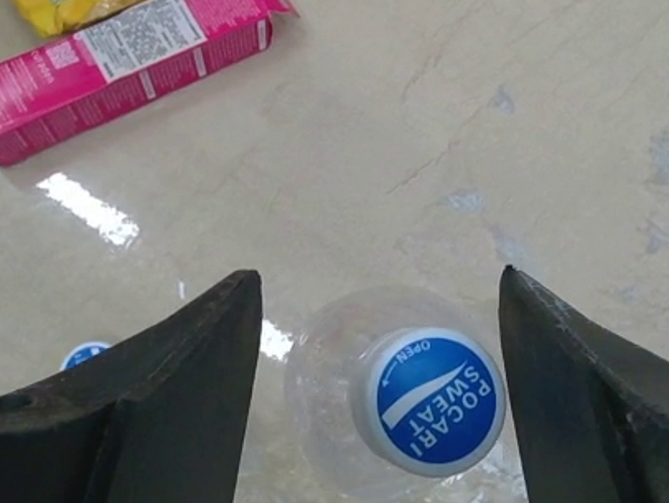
<question>What width must the gripper clear to close on the blue bottle cap near (427, 393)? A rough figure will do.</question>
<answer>The span of the blue bottle cap near (427, 393) from edge to edge is 30mm.</answer>
<question>Checking: how far is the blue bottle cap near (427, 393) from my camera right now? A rough figure will do.</question>
<answer>The distance between the camera and the blue bottle cap near (427, 393) comes out to 125mm.</answer>
